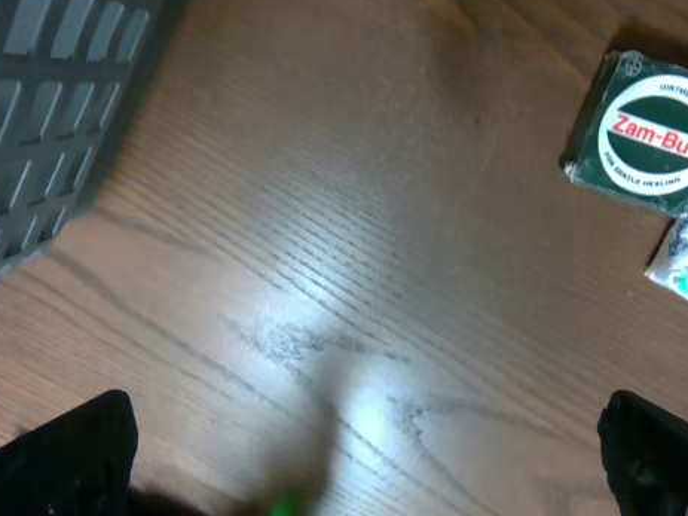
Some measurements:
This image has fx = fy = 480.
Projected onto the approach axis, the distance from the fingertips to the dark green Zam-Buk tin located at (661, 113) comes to 16.0 centimetres.
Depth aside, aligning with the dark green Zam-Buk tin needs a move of 14.2 centimetres to the right and 3.0 centimetres up.
